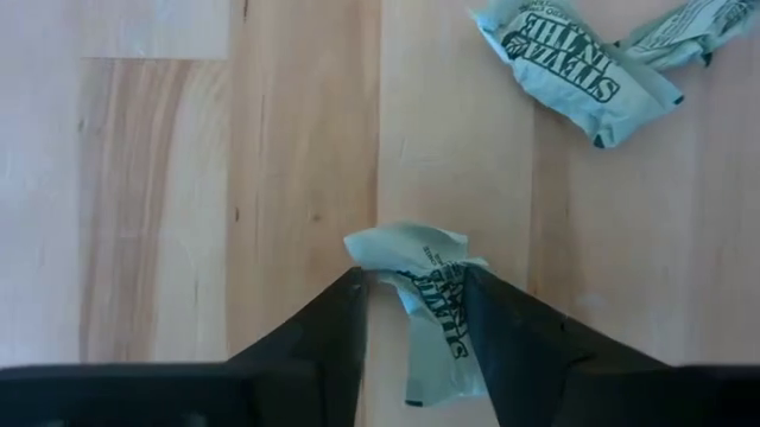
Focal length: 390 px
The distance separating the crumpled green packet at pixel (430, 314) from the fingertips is 1 cm.
